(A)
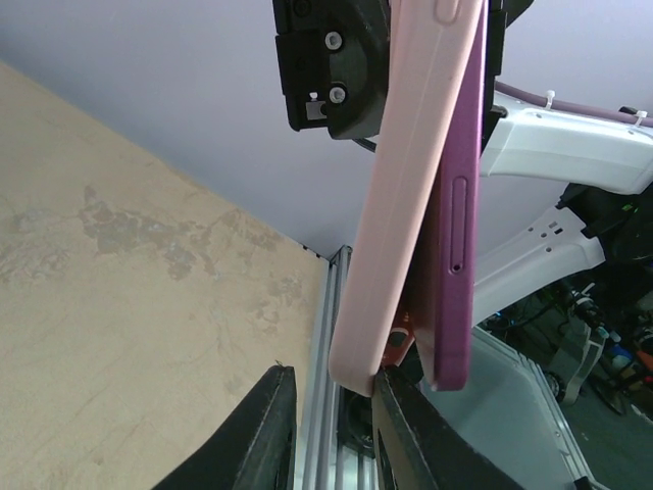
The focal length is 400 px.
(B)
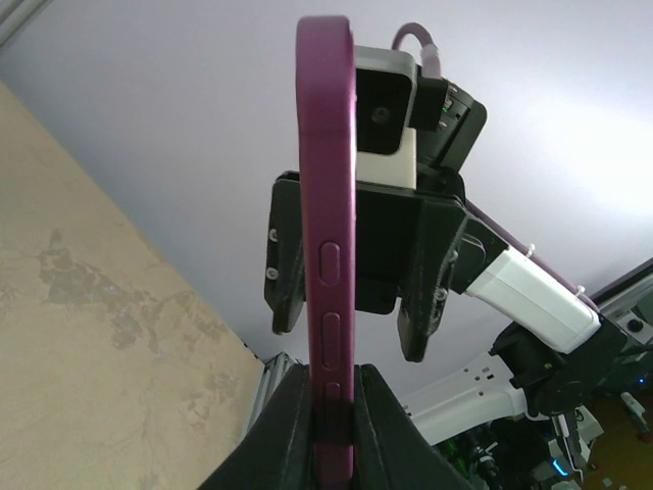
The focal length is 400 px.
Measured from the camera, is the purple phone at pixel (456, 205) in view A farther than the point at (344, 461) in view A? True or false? false
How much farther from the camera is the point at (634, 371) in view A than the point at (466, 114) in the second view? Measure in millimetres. 3016mm
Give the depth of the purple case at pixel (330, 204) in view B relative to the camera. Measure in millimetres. about 61mm
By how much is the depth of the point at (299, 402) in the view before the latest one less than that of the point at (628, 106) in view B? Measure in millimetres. 211mm
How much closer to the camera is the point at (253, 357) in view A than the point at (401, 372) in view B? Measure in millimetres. 351mm
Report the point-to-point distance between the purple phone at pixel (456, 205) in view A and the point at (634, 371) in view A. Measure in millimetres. about 4209mm
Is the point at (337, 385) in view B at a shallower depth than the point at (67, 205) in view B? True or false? true
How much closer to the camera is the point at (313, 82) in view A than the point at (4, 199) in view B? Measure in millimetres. 265mm
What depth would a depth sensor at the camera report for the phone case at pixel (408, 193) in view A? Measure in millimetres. about 72mm
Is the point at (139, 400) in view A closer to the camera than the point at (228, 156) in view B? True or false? true
